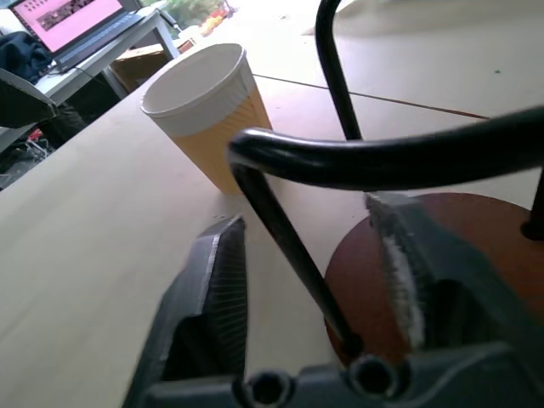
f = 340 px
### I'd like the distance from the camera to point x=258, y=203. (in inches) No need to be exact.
3

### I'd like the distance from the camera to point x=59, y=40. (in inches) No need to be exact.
42

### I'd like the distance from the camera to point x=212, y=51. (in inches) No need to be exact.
9

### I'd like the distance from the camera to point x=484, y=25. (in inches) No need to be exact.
11

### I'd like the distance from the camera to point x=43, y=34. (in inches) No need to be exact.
41

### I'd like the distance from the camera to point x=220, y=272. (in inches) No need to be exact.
3

